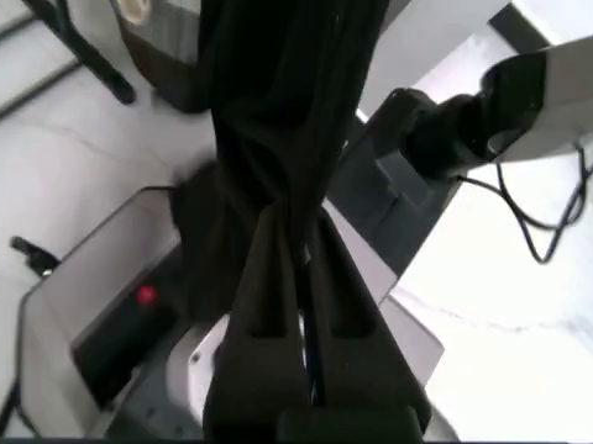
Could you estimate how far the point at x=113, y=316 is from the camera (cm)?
54.9 centimeters.

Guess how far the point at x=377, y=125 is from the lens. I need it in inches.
19.8 inches.

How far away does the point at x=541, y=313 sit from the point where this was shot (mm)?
1226 millimeters.

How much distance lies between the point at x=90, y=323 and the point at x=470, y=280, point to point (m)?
0.967 meters.

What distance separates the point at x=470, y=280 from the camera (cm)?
114.1 centimeters.

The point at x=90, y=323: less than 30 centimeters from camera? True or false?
False.

